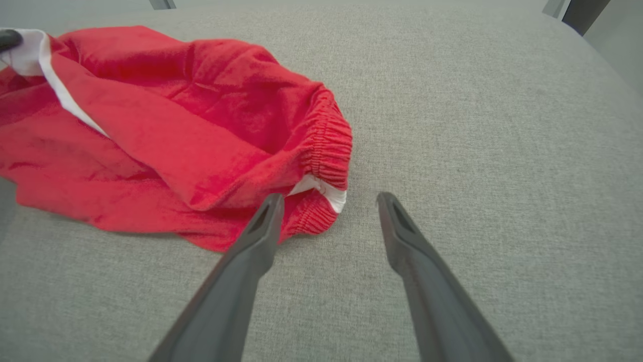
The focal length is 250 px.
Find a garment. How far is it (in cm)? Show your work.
Position in the image: (201, 131)
Edge pixels: (157, 232), (185, 42)
Size in the image = √((185 − 157)² + (232 − 42)²) = 192 px
True size ≈ 11.4 cm
Depth = focal length × true size ÷ size in the image = 250 × 11.4 ÷ 192 = 14.8 cm
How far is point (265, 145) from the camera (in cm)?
15.2
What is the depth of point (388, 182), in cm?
16.0
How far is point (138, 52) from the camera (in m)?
0.154
